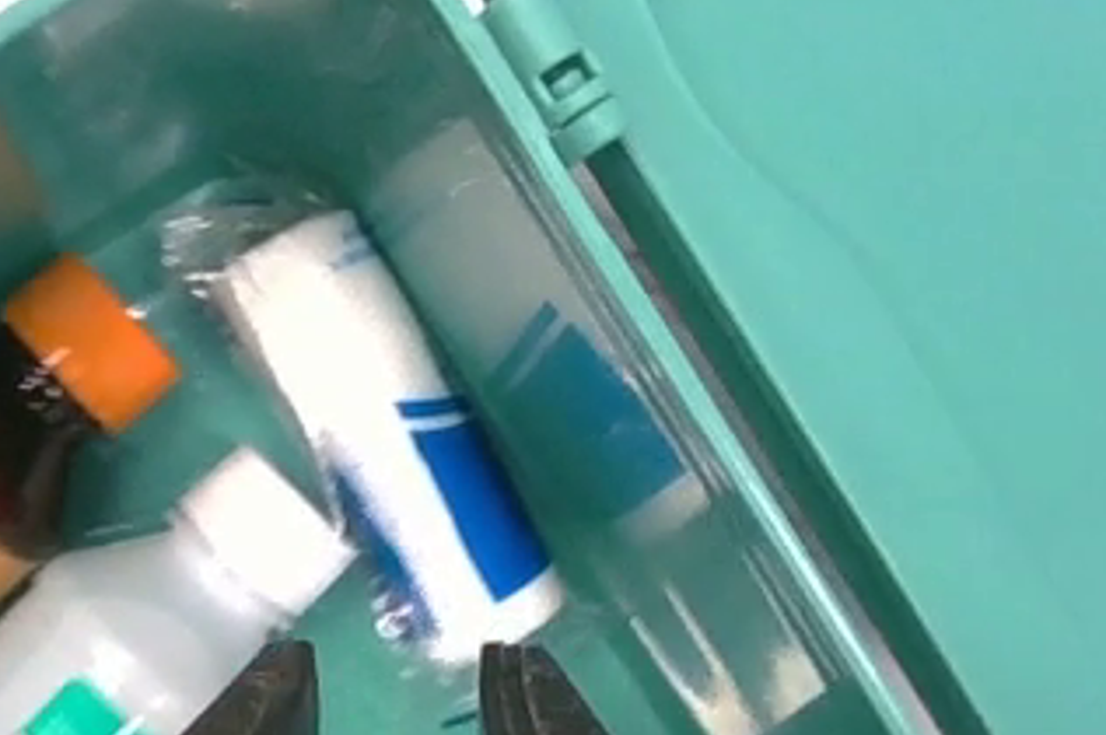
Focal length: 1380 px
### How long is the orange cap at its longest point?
~28 millimeters

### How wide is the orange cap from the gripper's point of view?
~16 millimeters

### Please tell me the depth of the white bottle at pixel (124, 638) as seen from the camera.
~223 millimeters

